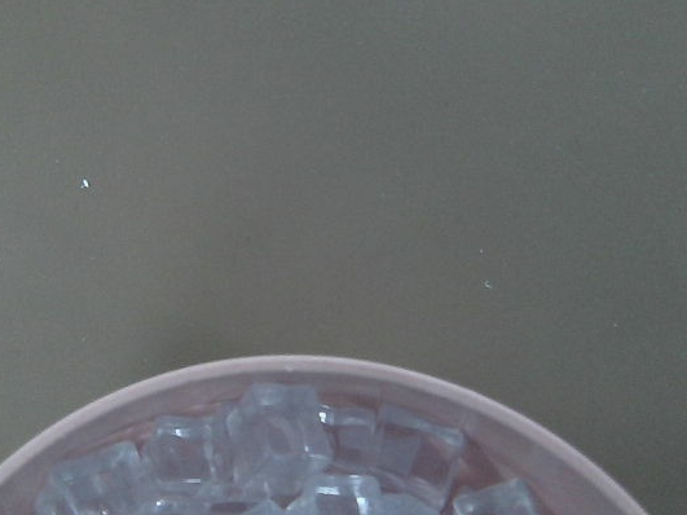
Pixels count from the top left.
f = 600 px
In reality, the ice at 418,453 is 0.022 m wide.
